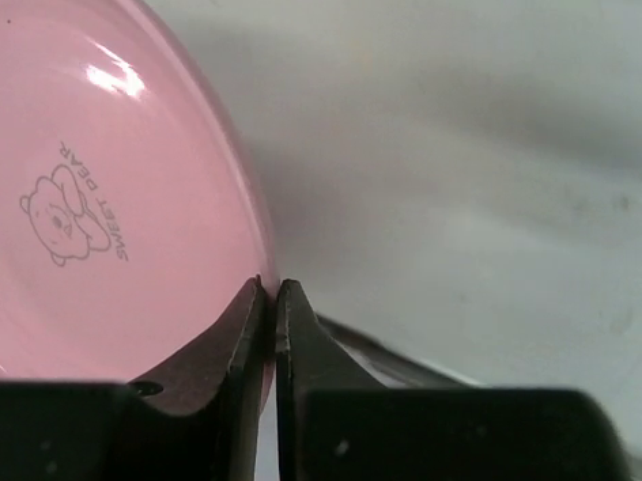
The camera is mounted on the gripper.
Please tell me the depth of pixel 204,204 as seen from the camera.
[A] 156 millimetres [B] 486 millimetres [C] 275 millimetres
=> A
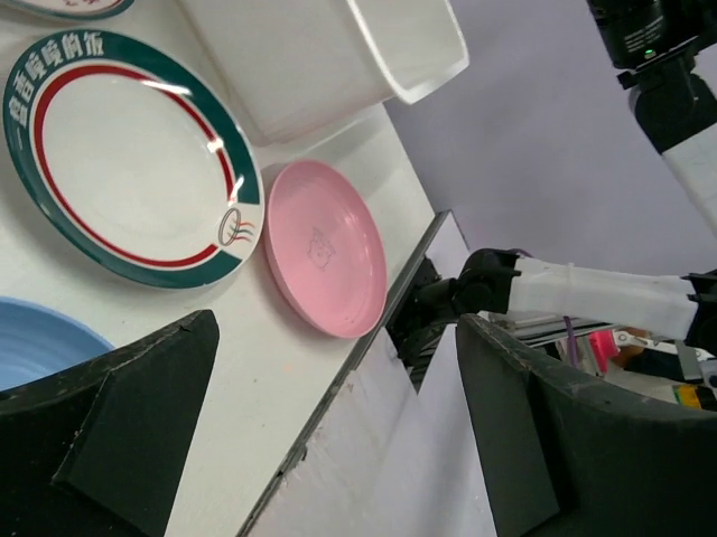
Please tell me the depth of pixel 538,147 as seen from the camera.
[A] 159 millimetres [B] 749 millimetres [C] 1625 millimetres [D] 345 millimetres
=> B
